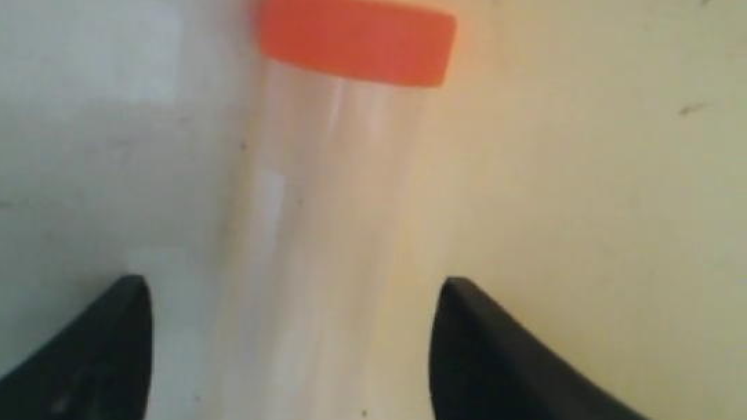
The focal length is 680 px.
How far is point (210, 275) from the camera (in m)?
0.137
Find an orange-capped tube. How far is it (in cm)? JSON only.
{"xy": [330, 144], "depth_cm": 13.8}
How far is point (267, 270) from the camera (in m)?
0.143
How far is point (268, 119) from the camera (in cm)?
13.5
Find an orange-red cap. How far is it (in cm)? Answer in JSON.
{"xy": [312, 29], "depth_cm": 12.1}
